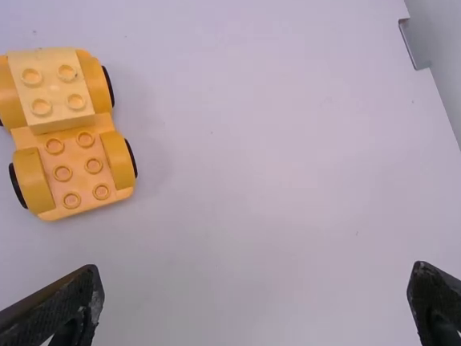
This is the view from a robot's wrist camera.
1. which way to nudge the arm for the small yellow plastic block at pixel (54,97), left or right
left
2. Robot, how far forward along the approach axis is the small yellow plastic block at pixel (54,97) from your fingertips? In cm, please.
9.0 cm
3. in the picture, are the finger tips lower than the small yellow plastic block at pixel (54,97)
yes
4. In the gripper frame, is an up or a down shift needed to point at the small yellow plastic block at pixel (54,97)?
up
